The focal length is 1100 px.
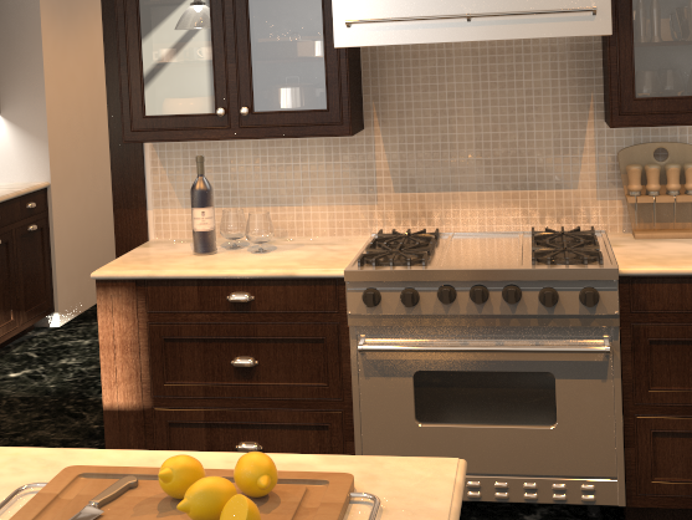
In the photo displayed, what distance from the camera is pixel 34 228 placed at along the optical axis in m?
6.55

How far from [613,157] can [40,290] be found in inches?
152

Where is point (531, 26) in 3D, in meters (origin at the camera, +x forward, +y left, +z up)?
(3.59, -0.62, 0.77)

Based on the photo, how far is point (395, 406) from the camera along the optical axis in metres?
3.91

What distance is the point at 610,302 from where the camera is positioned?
3.67 metres

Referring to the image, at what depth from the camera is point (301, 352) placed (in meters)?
3.95

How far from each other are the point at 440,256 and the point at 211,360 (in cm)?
90

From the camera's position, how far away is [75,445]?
16.1 feet

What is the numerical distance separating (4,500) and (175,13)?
249cm

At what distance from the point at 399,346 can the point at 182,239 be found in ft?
3.90

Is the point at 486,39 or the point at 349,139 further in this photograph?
the point at 349,139

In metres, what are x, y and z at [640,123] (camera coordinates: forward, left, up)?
(3.88, -1.04, 0.48)

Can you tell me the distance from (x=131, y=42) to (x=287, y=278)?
1107 millimetres

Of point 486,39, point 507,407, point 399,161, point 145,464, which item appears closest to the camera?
point 145,464

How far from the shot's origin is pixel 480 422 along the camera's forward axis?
3.88 metres

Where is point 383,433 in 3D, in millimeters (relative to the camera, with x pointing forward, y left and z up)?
(3934, -128, -590)

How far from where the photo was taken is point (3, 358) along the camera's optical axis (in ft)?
20.6

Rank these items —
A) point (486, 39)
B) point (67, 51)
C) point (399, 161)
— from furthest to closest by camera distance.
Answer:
1. point (67, 51)
2. point (399, 161)
3. point (486, 39)

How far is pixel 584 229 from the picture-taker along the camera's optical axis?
4291mm

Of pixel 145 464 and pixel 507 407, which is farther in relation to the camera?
pixel 507 407

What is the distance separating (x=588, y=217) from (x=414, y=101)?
0.80 m

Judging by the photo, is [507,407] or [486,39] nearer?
[486,39]

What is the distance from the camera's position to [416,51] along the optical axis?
14.0ft
